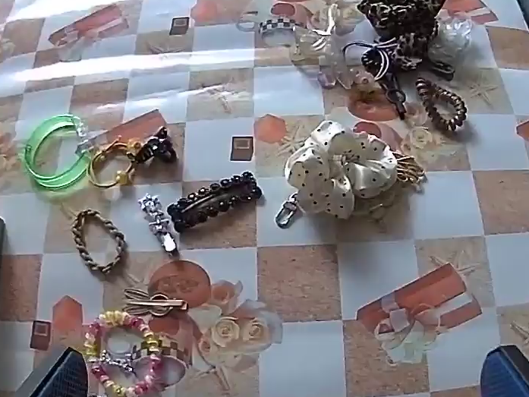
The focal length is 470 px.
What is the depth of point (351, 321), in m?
0.36
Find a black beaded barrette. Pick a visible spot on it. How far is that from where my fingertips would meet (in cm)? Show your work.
Where the fingertips would meet: pixel (286, 347), depth ~ 12.9 cm
Black beaded barrette: pixel (233, 191), depth ~ 40.2 cm
Forward = object depth - fingertip depth = 40.2 - 12.9 = 27.3 cm
Right of the fingertips ~ -4.3 cm
Down from the fingertips ~ -6.0 cm
Distance = sqrt(forward**2 + right**2 + down**2) = sqrt(27.3**2 + (-4.3)**2 + (-6.0)**2) = 28.3 cm
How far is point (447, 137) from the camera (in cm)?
42.1
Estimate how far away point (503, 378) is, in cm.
9.8
